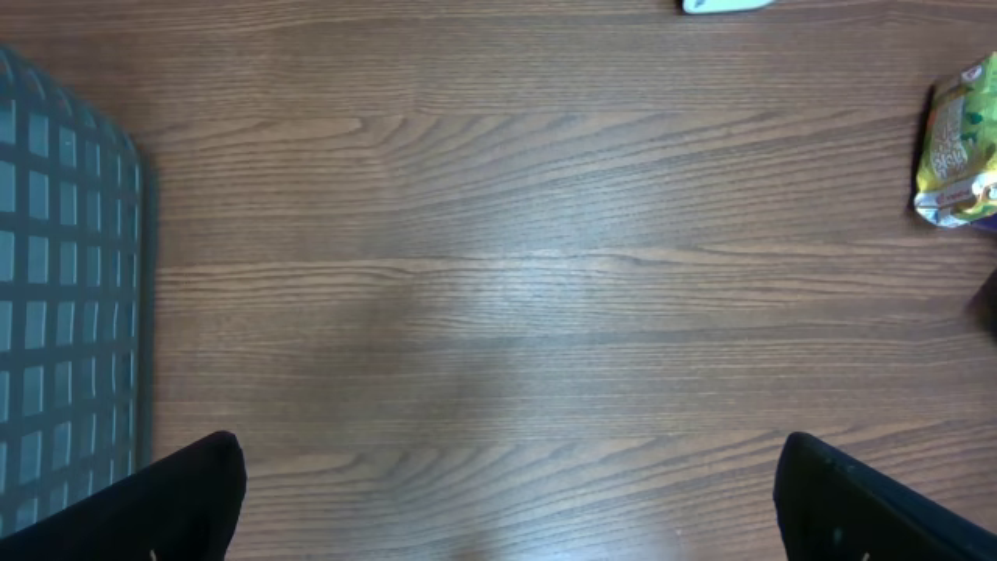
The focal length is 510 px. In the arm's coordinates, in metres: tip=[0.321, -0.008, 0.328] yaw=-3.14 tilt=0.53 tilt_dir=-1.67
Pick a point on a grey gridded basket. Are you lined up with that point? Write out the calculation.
Grey gridded basket: pixel (78, 197)
Going straight down, the gripper lands at: (472, 348)
Gap right in the image ≈ -0.261 m
Gap up in the image ≈ 0.101 m
Image right, in the arm's axes = (cos(yaw), sin(yaw)) = (cos(-3.14), sin(-3.14)) = (-1.000, -0.002)
Image up, in the arm's axes = (-sin(yaw), cos(yaw)) = (0.002, -1.000)
Move = gap right · image right + gap up · image up = -0.261 · (-1.000, -0.002) + 0.101 · (0.002, -1.000) = (0.261, -0.100) m
Goal = tip + move = (0.321, -0.008) + (0.261, -0.100) = (0.582, -0.108) m
Length of the move = √(0.261² + (-0.100)²) = 0.280 m
Lined up (within 0.02 m)? 0.280 ≥ 0.02, so no
